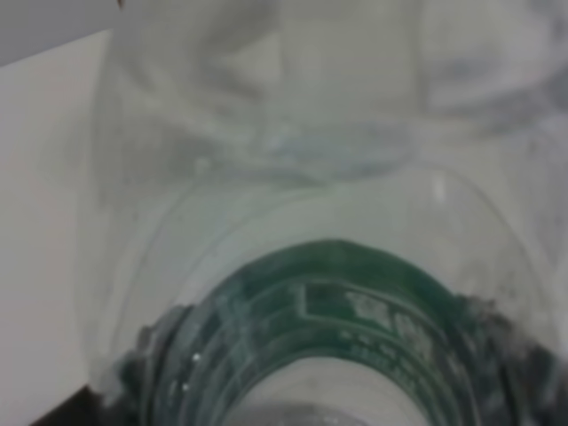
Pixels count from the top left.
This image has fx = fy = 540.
In this image, the depth of the spot at (64, 248) is roughly 19.4 centimetres.
In this image, the depth of the spot at (59, 128) is roughly 25.1 centimetres.
In this image, the depth of the spot at (85, 35) is roughly 32.2 centimetres.
